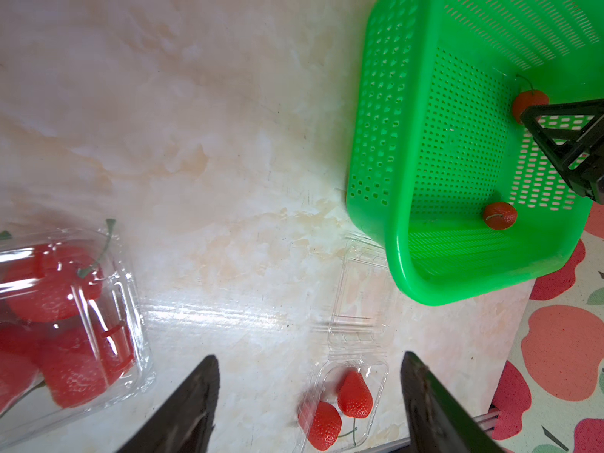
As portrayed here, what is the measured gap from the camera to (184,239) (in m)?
0.185

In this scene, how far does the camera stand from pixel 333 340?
0.282 meters

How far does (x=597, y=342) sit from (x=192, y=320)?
2.564 ft

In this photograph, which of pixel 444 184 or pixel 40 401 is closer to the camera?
pixel 40 401

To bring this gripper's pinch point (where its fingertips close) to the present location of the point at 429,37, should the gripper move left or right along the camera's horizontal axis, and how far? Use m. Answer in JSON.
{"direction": "right", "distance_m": 0.067}

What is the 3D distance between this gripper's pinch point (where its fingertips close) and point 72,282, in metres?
0.127

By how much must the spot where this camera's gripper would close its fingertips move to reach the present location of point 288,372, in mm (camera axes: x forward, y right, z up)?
(164, -15, -89)

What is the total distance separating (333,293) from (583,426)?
0.666 meters

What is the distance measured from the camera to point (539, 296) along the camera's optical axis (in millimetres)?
603

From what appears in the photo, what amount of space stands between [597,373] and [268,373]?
700 millimetres

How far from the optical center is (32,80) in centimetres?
13.4

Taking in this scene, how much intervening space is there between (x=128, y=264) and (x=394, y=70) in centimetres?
21.9

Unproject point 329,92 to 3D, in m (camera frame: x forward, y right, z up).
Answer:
(0.218, 0.024, 0.109)

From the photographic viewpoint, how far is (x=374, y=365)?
0.329 meters

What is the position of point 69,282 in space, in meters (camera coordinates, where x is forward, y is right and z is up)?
(0.131, -0.118, -0.027)

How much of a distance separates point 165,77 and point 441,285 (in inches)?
9.17

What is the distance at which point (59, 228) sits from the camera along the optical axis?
15.1cm

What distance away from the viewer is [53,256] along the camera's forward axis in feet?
0.417

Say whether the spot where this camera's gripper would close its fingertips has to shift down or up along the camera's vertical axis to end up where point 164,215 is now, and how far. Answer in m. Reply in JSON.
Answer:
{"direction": "up", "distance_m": 0.056}

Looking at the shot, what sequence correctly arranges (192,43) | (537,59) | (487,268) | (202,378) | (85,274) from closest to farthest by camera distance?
(202,378)
(85,274)
(192,43)
(487,268)
(537,59)

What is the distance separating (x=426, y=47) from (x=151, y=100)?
164 mm

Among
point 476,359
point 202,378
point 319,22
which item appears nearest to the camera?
point 202,378

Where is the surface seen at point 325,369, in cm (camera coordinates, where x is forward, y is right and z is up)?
(28.5, 2.6, -14.9)

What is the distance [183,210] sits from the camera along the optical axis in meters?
0.181

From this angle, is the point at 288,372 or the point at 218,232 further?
the point at 288,372

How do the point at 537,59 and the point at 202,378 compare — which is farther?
the point at 537,59

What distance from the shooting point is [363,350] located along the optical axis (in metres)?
0.311
